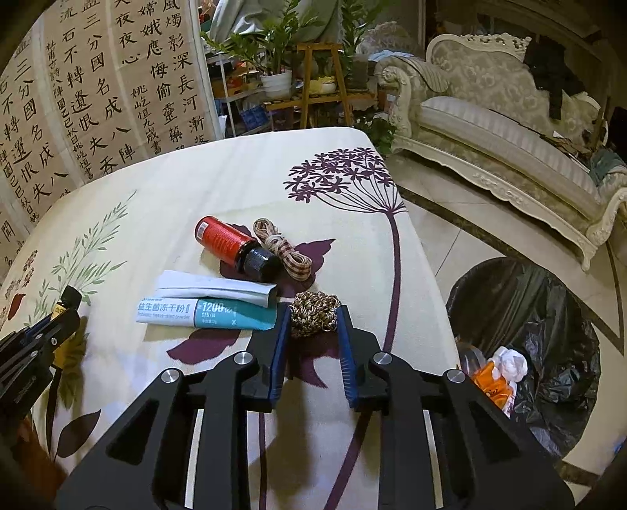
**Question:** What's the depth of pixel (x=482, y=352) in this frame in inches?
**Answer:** 9.7

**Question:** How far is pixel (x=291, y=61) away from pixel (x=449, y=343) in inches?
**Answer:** 51.7

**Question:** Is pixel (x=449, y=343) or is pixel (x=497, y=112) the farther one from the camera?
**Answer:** pixel (x=497, y=112)

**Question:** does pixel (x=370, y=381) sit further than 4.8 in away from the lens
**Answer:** nope

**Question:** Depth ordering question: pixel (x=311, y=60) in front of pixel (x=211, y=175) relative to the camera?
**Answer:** nope

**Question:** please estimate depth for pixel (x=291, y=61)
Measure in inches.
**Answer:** 36.5

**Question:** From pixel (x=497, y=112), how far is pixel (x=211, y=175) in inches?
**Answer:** 76.3

